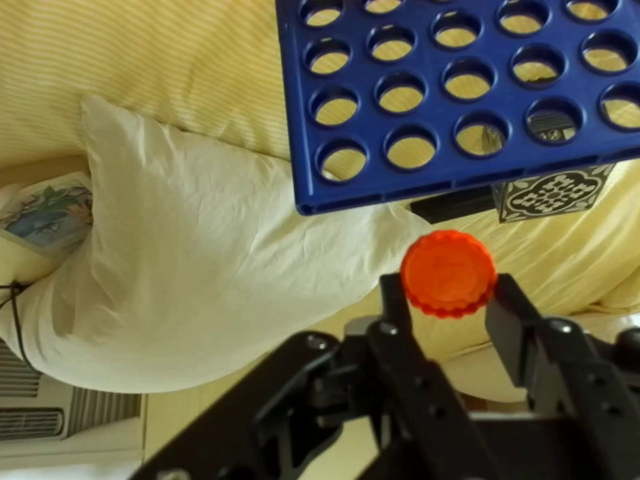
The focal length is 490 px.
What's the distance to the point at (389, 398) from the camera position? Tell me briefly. Depth: 0.098 m.
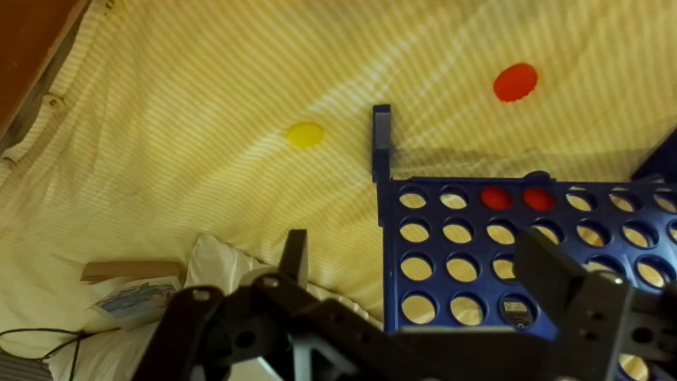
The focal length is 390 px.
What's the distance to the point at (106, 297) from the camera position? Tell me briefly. Depth: 0.558 m.
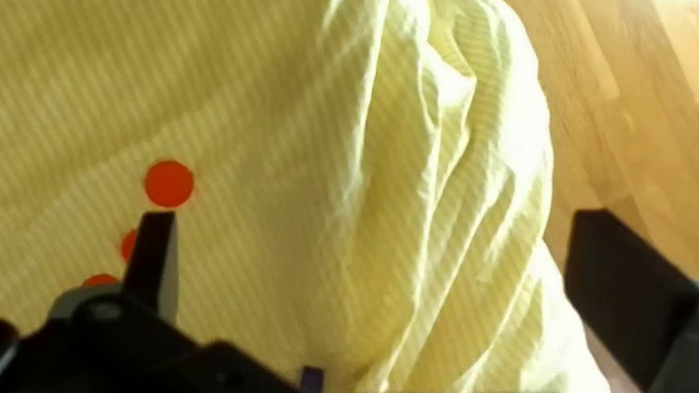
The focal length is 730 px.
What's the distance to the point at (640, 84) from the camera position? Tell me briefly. Depth: 1.406 m.
